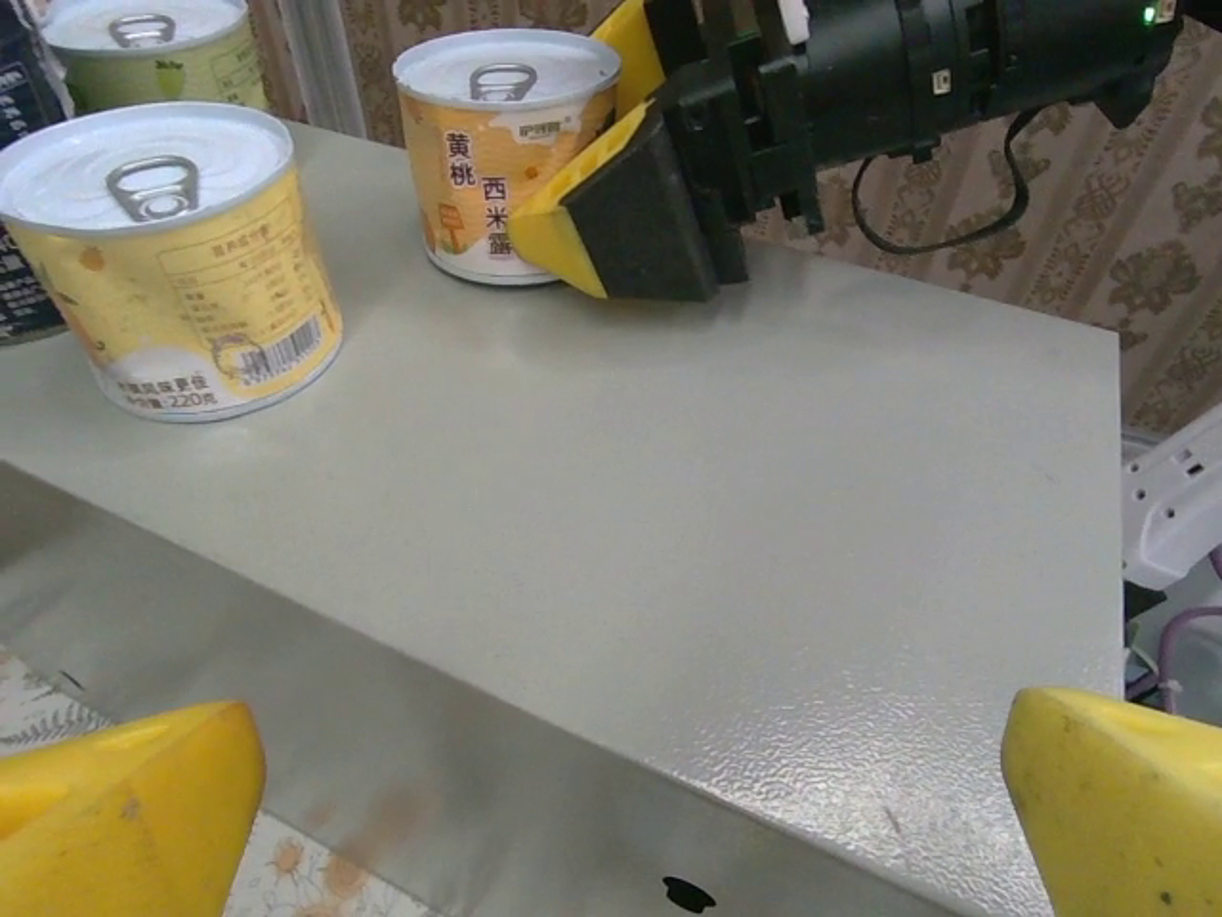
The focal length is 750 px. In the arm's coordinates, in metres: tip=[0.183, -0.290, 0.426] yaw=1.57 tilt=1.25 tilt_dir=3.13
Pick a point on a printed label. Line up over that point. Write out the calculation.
Printed label: at (205, 316)
Where the gripper would land: (625, 883)
Gap right in the image ≈ -0.112 m
Gap up in the image ≈ 0.126 m
Image right, in the arm's axes = (cos(yaw), sin(yaw)) = (cos(1.57), sin(1.57)) = (0.001, 1.000)
Image up, in the arm's axes = (-sin(yaw), cos(yaw)) = (-1.000, 0.001)
Move = gap right × image right + gap up × image up = -0.112 × (0.001, 1.000) + 0.126 × (-1.000, 0.001) = (-0.126, -0.112) m
Target = tip + move = (0.183, -0.290) + (-0.126, -0.112) = (0.057, -0.402) m
Distance to move = √((-0.126)² + (-0.112)²) = 0.169 m
Lined up before the move (within 0.02 m)? 0.169 ≥ 0.02, so no
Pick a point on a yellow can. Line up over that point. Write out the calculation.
Yellow can: at (159, 220)
Where the gripper would land: (625, 883)
Gap right in the image ≈ -0.112 m
Gap up in the image ≈ 0.124 m
Image right, in the arm's axes = (cos(yaw), sin(yaw)) = (cos(1.57), sin(1.57)) = (0.001, 1.000)
Image up, in the arm's axes = (-sin(yaw), cos(yaw)) = (-1.000, 0.001)
Move = gap right × image right + gap up × image up = -0.112 × (0.001, 1.000) + 0.124 × (-1.000, 0.001) = (-0.124, -0.112) m
Target = tip + move = (0.183, -0.290) + (-0.124, -0.112) = (0.059, -0.402) m
Distance to move = √((-0.124)² + (-0.112)²) = 0.167 m
Lined up before the move (within 0.02 m)? 0.167 ≥ 0.02, so no
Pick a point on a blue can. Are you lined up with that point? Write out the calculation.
Blue can: at (31, 106)
Where the gripper would land: (625, 883)
Gap right in the image ≈ -0.169 m
Gap up in the image ≈ 0.179 m
Image right, in the arm's axes = (cos(yaw), sin(yaw)) = (cos(1.57), sin(1.57)) = (0.001, 1.000)
Image up, in the arm's axes = (-sin(yaw), cos(yaw)) = (-1.000, 0.001)
Move = gap right × image right + gap up × image up = -0.169 × (0.001, 1.000) + 0.179 × (-1.000, 0.001) = (-0.179, -0.169) m
Target = tip + move = (0.183, -0.290) + (-0.179, -0.169) = (0.004, -0.459) m
Distance to move = √((-0.179)² + (-0.169)²) = 0.246 m
Lined up (within 0.02 m)? 0.246 ≥ 0.02, so no
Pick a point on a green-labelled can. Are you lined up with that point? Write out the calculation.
Green-labelled can: at (128, 52)
Where the gripper would land: (625, 883)
Gap right in the image ≈ -0.168 m
Gap up in the image ≈ 0.234 m
Image right, in the arm's axes = (cos(yaw), sin(yaw)) = (cos(1.57), sin(1.57)) = (0.001, 1.000)
Image up, in the arm's axes = (-sin(yaw), cos(yaw)) = (-1.000, 0.001)
Move = gap right × image right + gap up × image up = -0.168 × (0.001, 1.000) + 0.234 × (-1.000, 0.001) = (-0.234, -0.168) m
Target = tip + move = (0.183, -0.290) + (-0.234, -0.168) = (-0.051, -0.458) m
Distance to move = √((-0.234)² + (-0.168)²) = 0.288 m
Lined up (within 0.02 m)? 0.288 ≥ 0.02, so no
